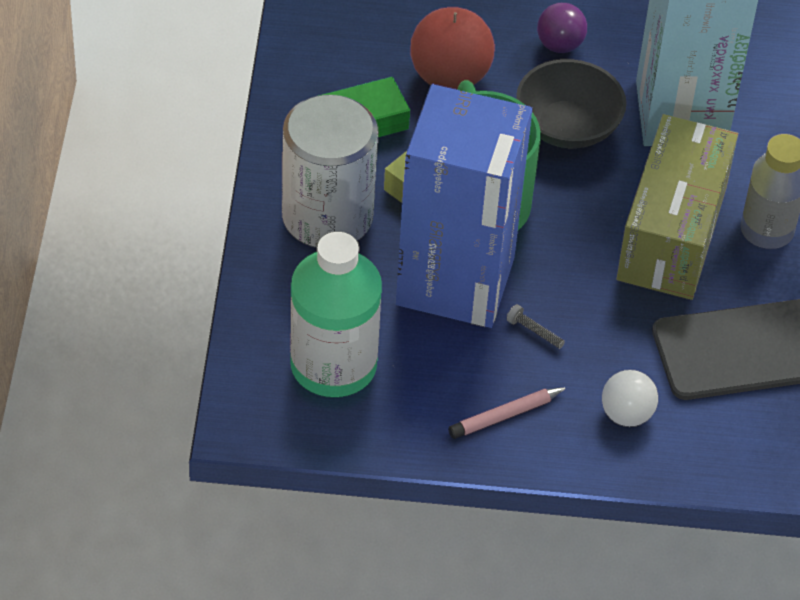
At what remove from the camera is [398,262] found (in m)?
2.038

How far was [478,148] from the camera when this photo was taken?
1.944 meters

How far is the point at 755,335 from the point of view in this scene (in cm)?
206.7

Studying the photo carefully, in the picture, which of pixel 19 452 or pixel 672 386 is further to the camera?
pixel 19 452

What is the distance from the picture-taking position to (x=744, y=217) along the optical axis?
83.85 inches

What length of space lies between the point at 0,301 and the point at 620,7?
741 millimetres

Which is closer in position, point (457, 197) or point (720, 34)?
point (457, 197)

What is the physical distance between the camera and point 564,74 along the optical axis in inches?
87.23

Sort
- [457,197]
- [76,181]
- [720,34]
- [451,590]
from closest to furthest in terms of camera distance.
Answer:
1. [457,197]
2. [720,34]
3. [451,590]
4. [76,181]

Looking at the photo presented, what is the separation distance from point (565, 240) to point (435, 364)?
0.549 ft

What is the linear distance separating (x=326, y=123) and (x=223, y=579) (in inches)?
28.31

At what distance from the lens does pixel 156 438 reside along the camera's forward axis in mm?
2725

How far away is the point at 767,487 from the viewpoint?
1.988 meters

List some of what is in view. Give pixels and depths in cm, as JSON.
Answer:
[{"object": "bowl", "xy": [573, 102], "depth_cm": 221.8}, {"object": "bolt", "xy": [533, 326], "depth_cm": 206.0}]

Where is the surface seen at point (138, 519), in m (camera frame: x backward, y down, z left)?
(-2.662, 0.223, 0.265)

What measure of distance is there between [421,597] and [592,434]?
2.135 feet

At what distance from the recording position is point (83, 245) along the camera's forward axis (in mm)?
2880

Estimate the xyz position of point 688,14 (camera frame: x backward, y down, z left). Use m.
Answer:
(-2.073, -0.226, -0.228)
